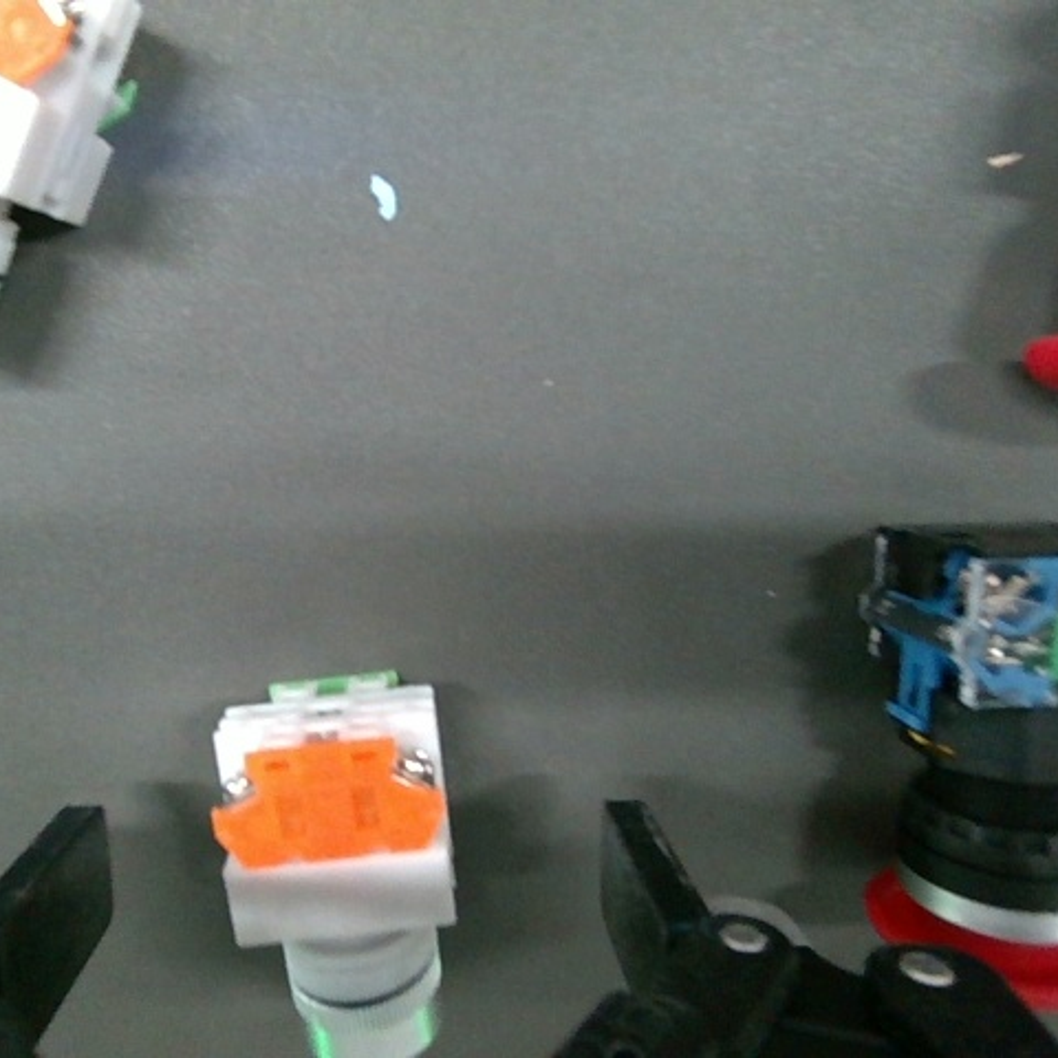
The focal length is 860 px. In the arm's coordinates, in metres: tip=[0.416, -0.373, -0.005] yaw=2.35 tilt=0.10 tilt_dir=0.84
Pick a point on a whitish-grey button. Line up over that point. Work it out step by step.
Whitish-grey button: at (336, 849)
Spot straight below the gripper: (358, 861)
Offset right in the picture ≈ -0.002 m
Offset up in the picture ≈ 0.018 m
Picture right, in the arm's axes = (cos(yaw), sin(yaw)) = (cos(2.35), sin(2.35)) = (-0.703, 0.711)
Picture up, in the arm's axes = (-sin(yaw), cos(yaw)) = (-0.711, -0.703)
Move = offset right × picture right + offset up × picture up = -0.002 × (-0.703, 0.711) + 0.018 × (-0.711, -0.703) = (-0.011, -0.014) m
Goal = tip + move = (0.416, -0.373) + (-0.011, -0.014) = (0.405, -0.387) m
Length of the move = √((-0.011)² + (-0.014)²) = 0.018 m
Lined up before moving (within 0.02 m)? 0.018 < 0.02, so yes
